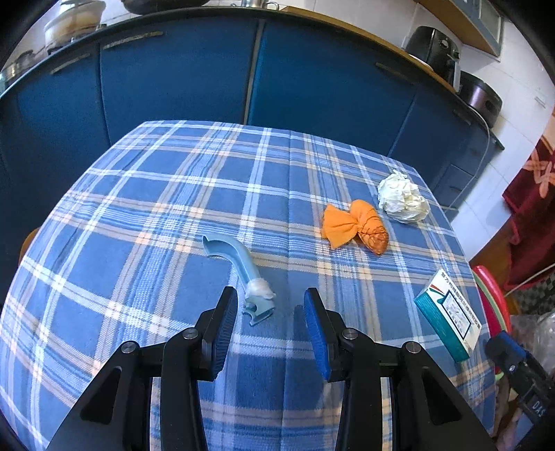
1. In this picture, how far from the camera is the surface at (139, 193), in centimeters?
19.0
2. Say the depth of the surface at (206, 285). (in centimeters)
14.4
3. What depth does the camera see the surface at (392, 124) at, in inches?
20.0
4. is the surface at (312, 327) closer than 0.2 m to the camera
Yes.
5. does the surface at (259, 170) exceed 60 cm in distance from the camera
No.
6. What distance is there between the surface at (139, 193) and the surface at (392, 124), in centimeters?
66.2
